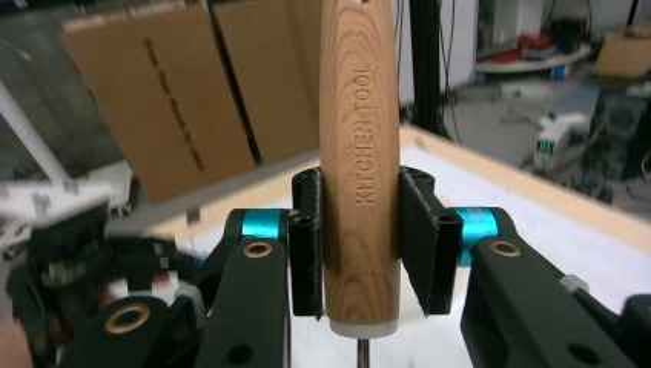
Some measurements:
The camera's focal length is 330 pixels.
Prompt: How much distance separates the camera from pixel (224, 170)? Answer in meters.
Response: The depth is 2.040 m.

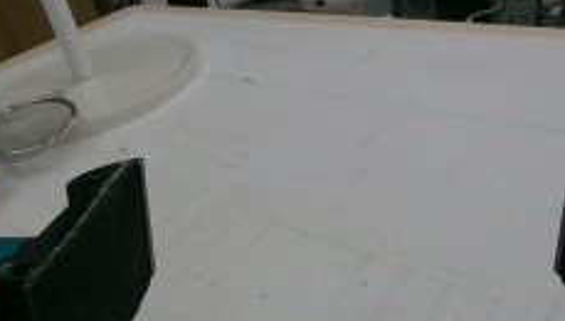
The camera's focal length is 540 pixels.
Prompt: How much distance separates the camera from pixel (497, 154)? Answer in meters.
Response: The depth is 0.290 m.

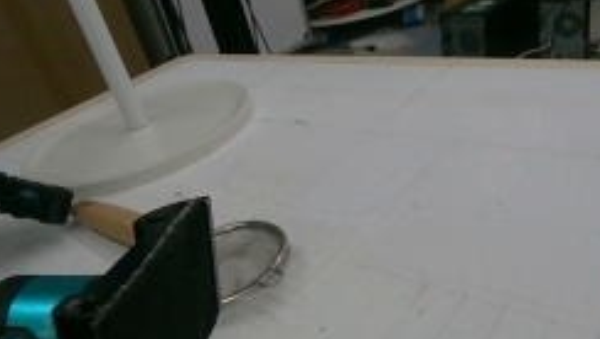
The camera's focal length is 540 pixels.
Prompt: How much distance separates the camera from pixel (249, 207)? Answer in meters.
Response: The depth is 0.351 m.

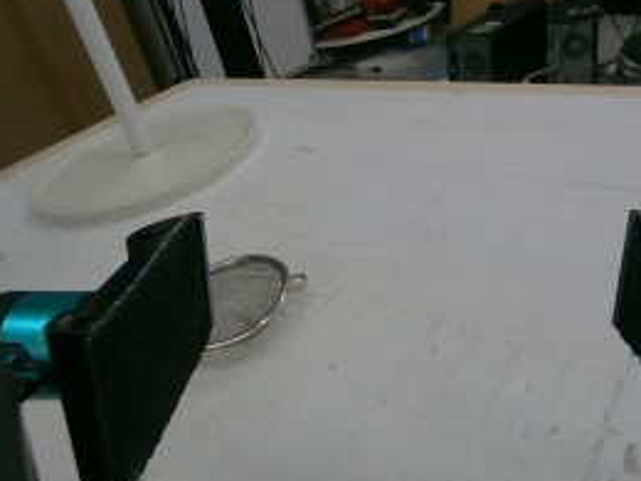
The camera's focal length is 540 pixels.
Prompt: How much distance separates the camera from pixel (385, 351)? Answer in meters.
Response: The depth is 0.235 m.

